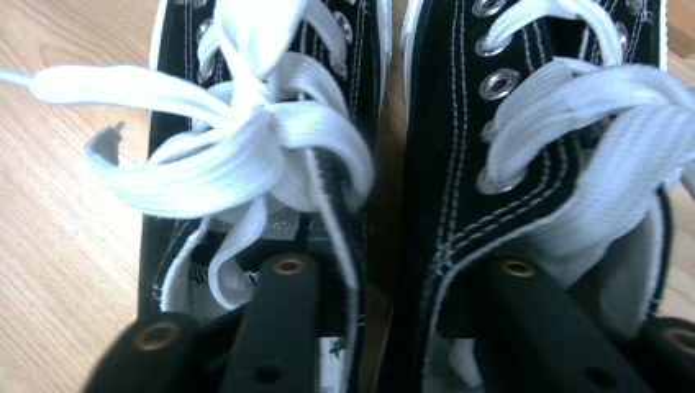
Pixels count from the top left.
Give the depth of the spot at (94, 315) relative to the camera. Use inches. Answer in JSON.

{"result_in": 5.6}

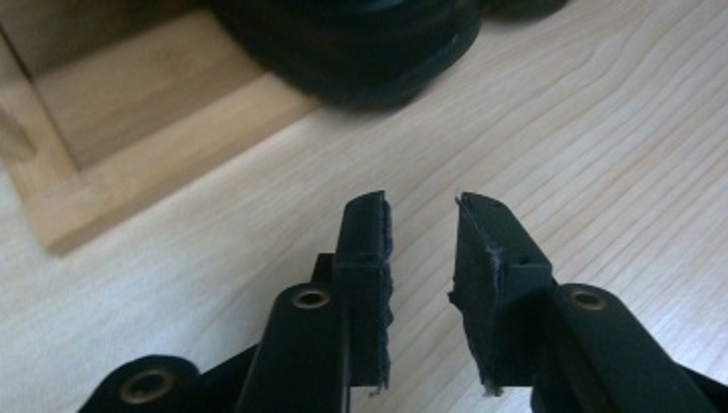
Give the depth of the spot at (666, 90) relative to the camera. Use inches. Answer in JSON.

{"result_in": 7.5}

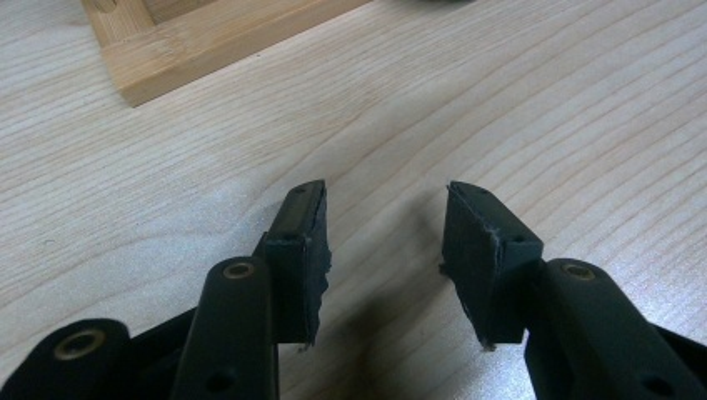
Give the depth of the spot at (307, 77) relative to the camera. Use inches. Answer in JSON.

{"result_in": 5.3}

